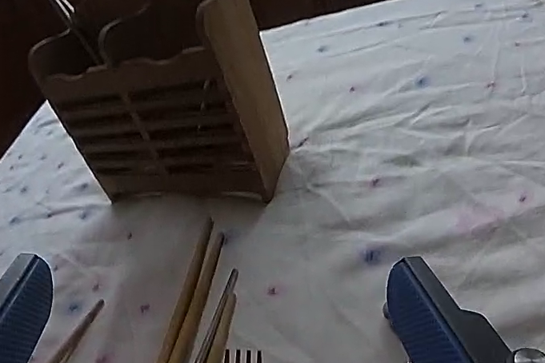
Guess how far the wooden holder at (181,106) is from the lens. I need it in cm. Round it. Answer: 30cm
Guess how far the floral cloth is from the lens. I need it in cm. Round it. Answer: 31cm
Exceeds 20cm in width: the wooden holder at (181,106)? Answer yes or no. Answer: no
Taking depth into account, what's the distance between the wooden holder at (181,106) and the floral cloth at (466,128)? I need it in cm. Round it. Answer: 19cm
